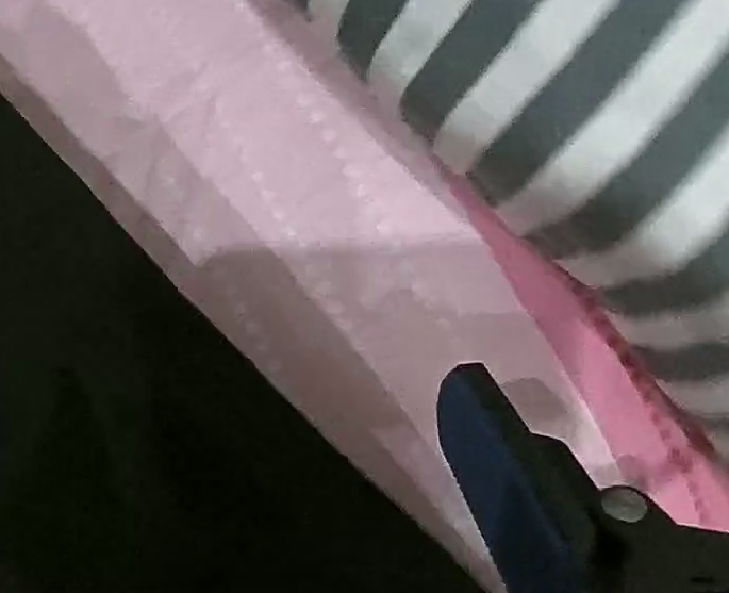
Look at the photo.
Q: I'd like the distance from the camera to the spot at (209, 335).
1: 244 millimetres
2: 402 millimetres
3: 148 millimetres
4: 664 millimetres
A: 3
Q: In the actual world, the spot at (213, 461) is how far from the spot at (409, 374)?
1: 48 millimetres
2: 68 millimetres
3: 34 millimetres
A: 1
Q: Can you tell if the spot at (485, 66) is closer to the camera than the spot at (249, 342)?
1: No
2: Yes
A: 2
Q: What's the depth of the spot at (328, 216) in this frame?
1: 76 millimetres
2: 152 millimetres
A: 2
Q: How much depth separates the spot at (690, 398) from the spot at (213, 461)?
1: 12 millimetres
2: 3 millimetres
3: 6 millimetres
4: 25 millimetres
A: 4
